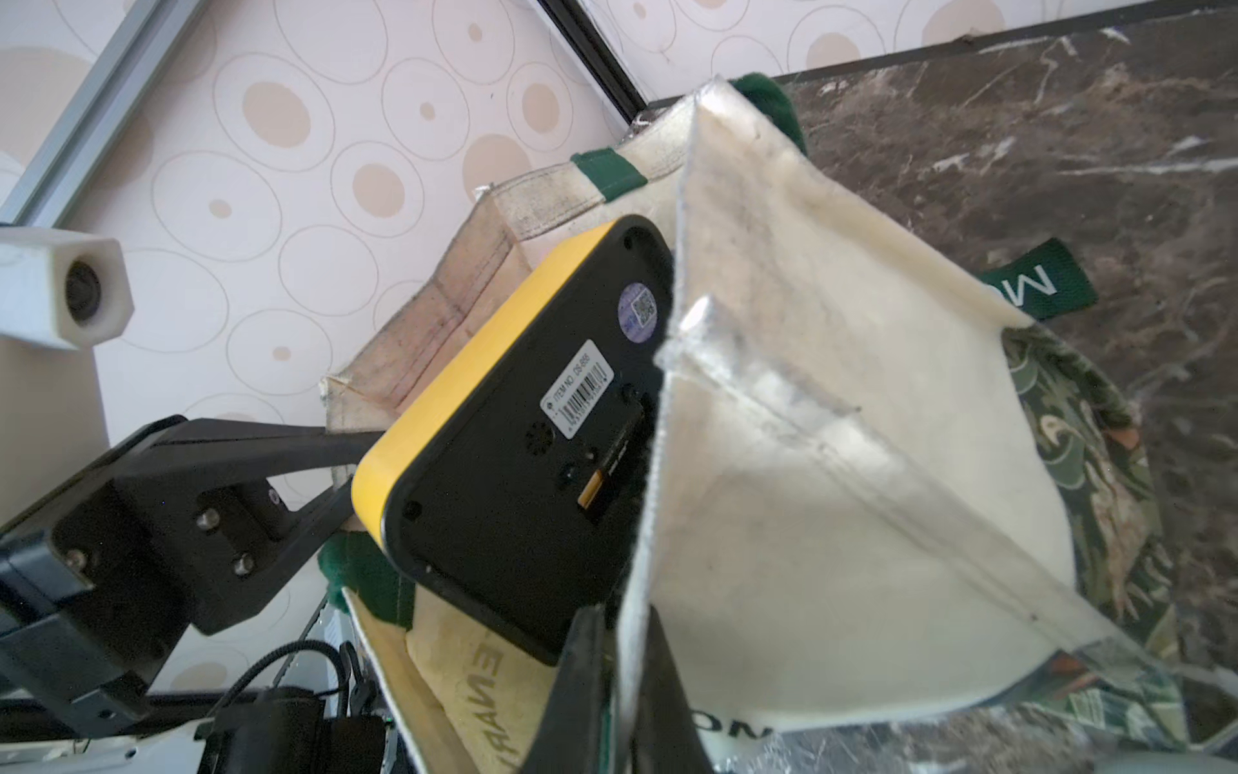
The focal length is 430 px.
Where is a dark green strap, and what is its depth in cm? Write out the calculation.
Position in the image: (1042, 283)
Endpoints: (1022, 256), (1053, 317)
Size in pixels = √((1053 - 1022)² + (317 - 256)²) = 68 px
Physical size ≈ 3.7 cm
Distance from the camera = focal length · physical size / size in pixels = 430 · 3.7 / 68 = 23.4 cm
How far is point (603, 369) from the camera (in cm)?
15.6
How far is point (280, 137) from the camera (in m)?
0.474
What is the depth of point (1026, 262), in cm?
24.4
